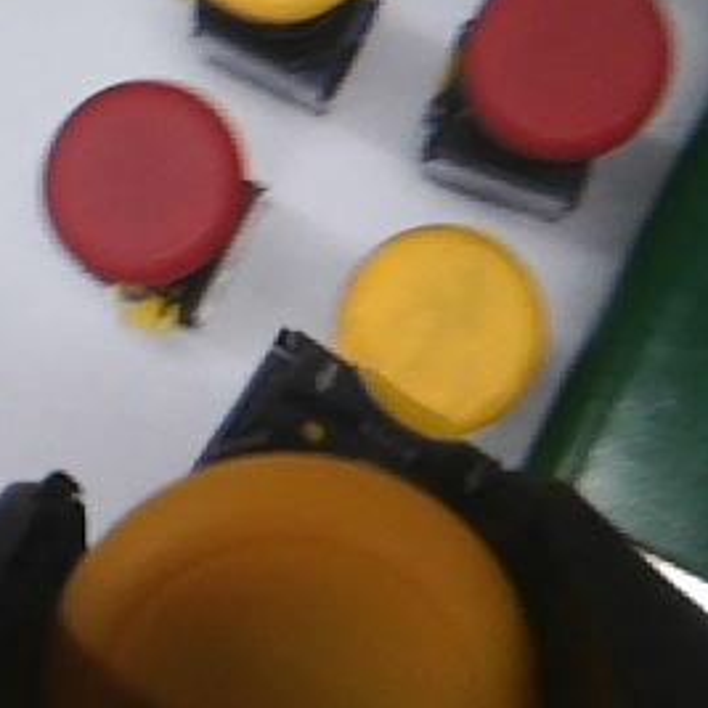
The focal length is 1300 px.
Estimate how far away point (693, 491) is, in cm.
23.3
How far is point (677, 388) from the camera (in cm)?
23.6
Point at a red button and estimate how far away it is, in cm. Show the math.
Position in the image: (147, 194)
Endpoints: (113, 89), (177, 280)
Size in the image = sqrt((177 - 113)**2 + (280 - 89)**2) = 201 px
Physical size ~ 3.8 cm
Depth = focal length * physical size / size in the image = 1300 * 3.8 / 201 = 24.6 cm
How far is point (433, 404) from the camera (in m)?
0.232
